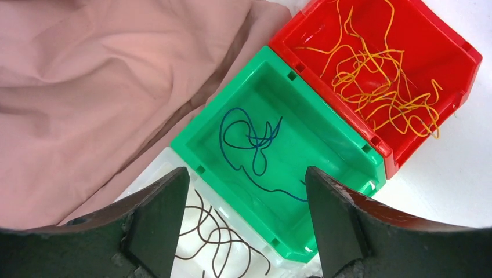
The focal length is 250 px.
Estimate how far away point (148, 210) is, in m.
0.090
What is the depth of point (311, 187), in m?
0.135
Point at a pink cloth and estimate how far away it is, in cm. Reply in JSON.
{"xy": [115, 65], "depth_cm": 26.6}
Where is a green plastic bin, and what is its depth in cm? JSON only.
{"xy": [317, 141], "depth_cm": 28.7}
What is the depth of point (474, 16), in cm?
28.8
